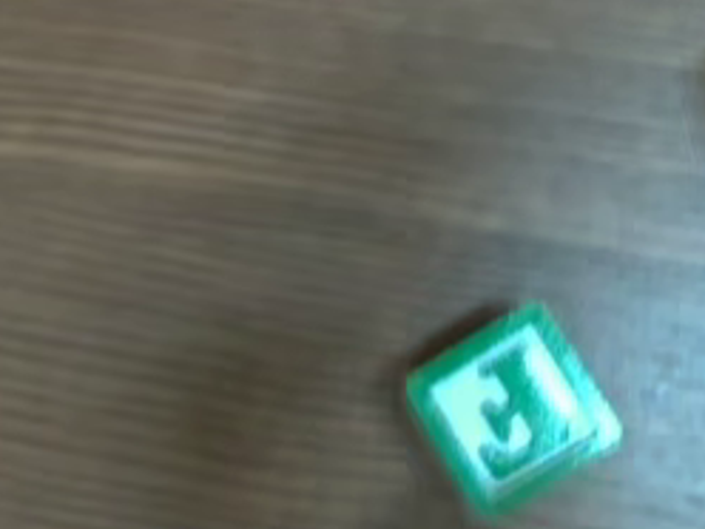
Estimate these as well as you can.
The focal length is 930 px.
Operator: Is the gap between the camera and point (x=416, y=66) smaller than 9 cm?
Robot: no
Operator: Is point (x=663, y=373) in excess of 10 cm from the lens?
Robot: yes
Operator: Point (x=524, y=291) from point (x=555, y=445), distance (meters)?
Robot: 0.044 m
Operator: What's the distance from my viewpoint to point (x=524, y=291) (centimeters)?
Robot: 19.9 cm
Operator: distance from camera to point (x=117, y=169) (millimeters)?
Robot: 215 mm
